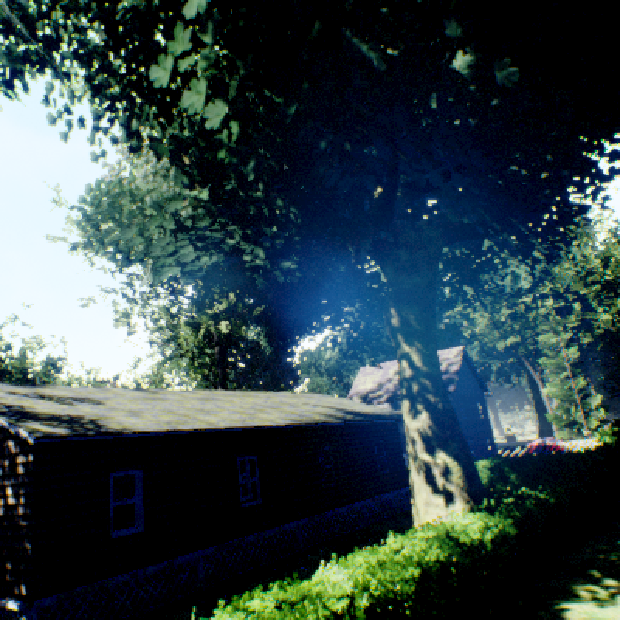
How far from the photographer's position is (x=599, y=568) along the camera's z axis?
12164 mm

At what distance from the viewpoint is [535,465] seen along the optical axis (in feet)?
91.7

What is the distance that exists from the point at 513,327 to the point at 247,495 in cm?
6933

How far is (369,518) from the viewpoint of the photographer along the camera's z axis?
24842mm

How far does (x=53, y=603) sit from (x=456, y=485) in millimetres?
10560

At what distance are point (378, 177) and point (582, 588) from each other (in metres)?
10.5

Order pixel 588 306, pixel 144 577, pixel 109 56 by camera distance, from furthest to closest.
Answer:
pixel 588 306 → pixel 144 577 → pixel 109 56

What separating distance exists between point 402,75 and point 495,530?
893 centimetres

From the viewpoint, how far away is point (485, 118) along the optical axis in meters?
10.8

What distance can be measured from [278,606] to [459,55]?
7667mm

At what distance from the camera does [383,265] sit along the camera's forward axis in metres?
16.8

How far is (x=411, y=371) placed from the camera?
1574 centimetres

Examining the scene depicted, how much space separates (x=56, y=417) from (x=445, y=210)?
412 inches

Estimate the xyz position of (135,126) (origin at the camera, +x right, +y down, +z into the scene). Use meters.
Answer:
(-4.37, -4.58, 11.88)

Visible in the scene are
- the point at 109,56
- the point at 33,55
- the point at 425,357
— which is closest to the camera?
the point at 33,55

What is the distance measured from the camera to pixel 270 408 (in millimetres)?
20759

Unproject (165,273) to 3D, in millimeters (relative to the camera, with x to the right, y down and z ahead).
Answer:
(-3718, -926, 12308)

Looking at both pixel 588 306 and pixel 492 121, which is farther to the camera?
pixel 588 306

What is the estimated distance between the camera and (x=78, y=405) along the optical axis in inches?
565

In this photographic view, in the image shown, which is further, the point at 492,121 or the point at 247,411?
the point at 247,411

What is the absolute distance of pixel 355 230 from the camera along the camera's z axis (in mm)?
11071

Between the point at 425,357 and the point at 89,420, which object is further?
the point at 425,357

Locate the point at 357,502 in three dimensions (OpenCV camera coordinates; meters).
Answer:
(1.96, 8.40, 22.22)
